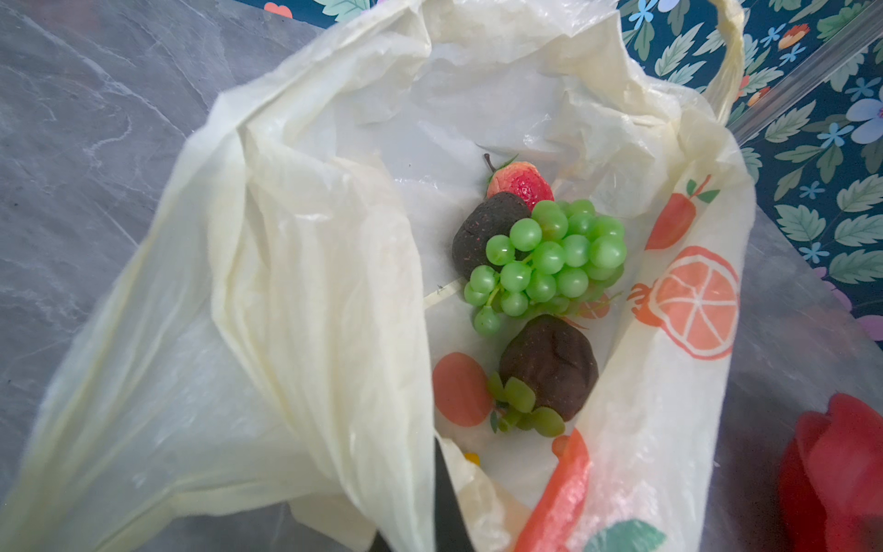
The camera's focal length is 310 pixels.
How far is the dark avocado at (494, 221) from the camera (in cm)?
21.9
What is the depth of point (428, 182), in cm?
27.9
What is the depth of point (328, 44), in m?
0.097
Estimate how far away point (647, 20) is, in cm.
45.1
